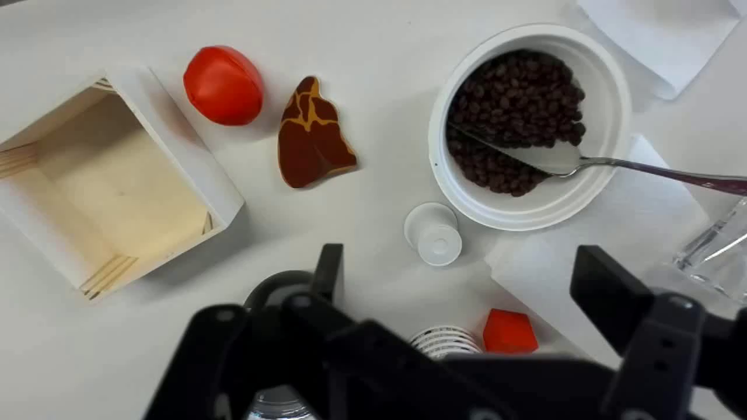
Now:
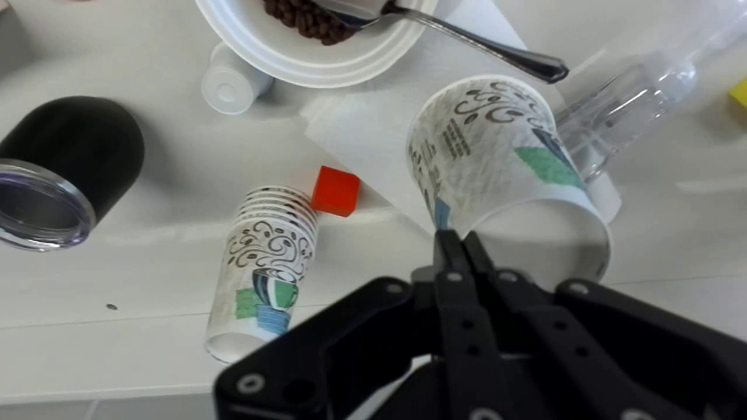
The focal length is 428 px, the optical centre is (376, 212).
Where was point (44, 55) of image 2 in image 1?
[262, 238]
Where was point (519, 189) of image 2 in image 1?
out of view
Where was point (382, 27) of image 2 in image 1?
[573, 174]
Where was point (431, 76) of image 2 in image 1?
[600, 211]
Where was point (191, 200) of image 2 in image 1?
hidden
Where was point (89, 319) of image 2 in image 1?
out of view
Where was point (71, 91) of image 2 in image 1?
[280, 267]
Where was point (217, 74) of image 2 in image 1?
[435, 231]
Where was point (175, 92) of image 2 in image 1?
[367, 256]
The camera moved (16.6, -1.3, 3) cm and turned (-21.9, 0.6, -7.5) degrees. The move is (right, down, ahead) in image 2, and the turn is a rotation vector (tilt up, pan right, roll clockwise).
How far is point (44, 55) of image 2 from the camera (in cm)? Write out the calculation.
Same point in image 1: (262, 238)
Lens distortion: small
Without the rotation = (262, 238) rotated by (21.9, -0.6, 7.5) degrees = (259, 53)
Shift in x = 259 - 44 = 215 px
Pixels from centre = 259 - 376 = -117 px
Depth = (focal length * move right - pixels from centre * move ahead) / shift = (428 * 16.6 - (-117) * 3) / 215 = (7104.8 - (-351)) / 215 = 7455.8 / 215 = 34.7 cm
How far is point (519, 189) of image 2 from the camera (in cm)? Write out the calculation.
Same point in image 1: out of view, so can't triangulate
Depth: about 16.5 cm
